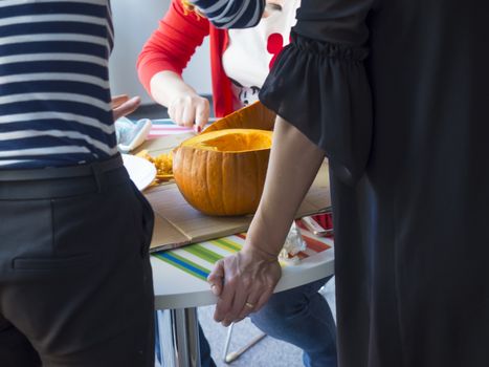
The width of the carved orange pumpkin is 0.9ft.
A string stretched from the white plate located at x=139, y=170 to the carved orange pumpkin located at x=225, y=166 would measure 1.1ft.
